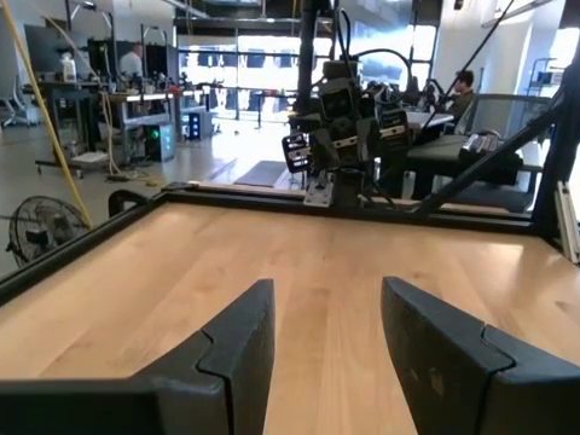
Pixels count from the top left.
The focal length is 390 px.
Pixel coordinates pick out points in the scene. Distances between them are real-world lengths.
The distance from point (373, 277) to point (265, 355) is 458 mm.
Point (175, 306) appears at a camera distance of 432 mm.
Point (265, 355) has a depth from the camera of 85 mm.
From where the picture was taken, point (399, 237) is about 675 mm away.
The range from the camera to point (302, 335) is 395 mm.
